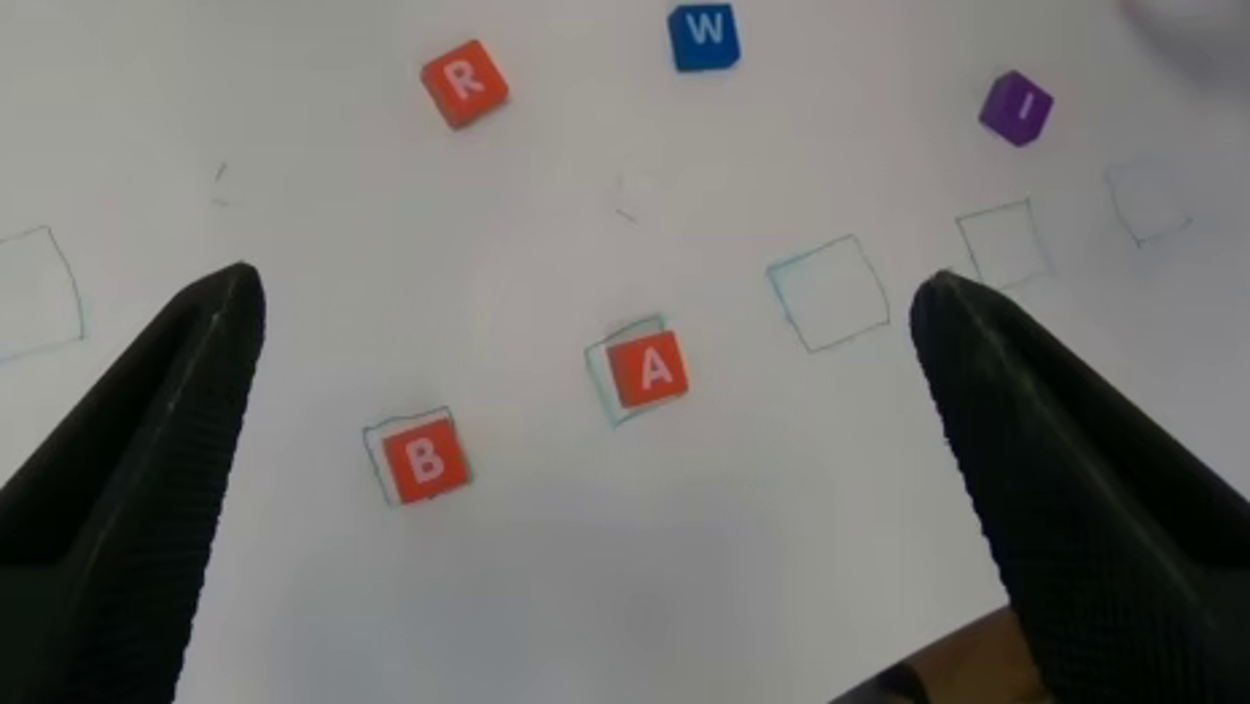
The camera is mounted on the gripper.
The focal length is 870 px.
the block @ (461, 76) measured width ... 3.0cm
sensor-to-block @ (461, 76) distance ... 39.9cm
